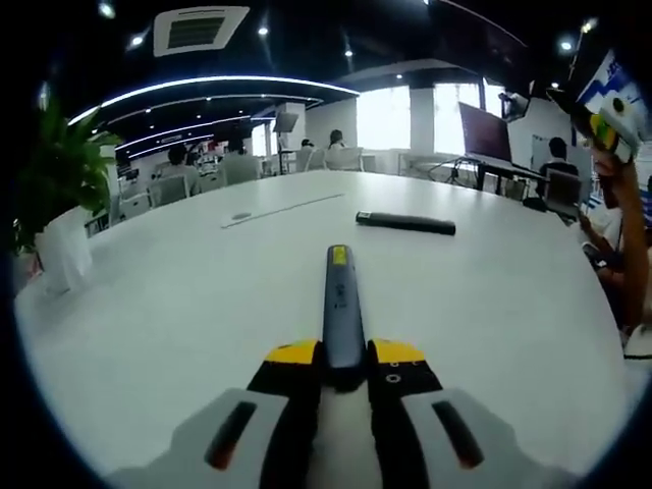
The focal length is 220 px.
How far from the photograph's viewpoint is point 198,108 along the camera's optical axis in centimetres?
400.1

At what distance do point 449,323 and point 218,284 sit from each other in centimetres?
20.9

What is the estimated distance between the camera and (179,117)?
13.236ft

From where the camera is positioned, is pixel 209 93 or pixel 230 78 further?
pixel 209 93

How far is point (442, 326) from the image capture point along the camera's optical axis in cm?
13.5

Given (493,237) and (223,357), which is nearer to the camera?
(223,357)

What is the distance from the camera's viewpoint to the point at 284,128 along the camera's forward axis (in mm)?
3191

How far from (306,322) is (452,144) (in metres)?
4.872

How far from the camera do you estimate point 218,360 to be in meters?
0.110

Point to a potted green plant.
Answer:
(56,204)

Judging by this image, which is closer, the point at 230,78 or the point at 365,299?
the point at 365,299

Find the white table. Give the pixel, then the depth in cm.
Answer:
[163,316], 13.8 cm

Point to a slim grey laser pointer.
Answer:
(340, 301)

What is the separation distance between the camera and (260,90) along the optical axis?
411.7 cm

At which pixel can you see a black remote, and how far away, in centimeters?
[404, 221], 29.9 centimeters

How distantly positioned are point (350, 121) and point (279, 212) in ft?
19.076

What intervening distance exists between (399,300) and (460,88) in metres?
5.180

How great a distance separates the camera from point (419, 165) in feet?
14.239

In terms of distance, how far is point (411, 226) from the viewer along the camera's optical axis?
0.971ft

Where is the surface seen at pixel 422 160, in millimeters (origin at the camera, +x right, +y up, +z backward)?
(1824, 1950, -4268)

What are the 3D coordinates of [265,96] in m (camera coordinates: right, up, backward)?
(-2.063, 4.168, -4.559)
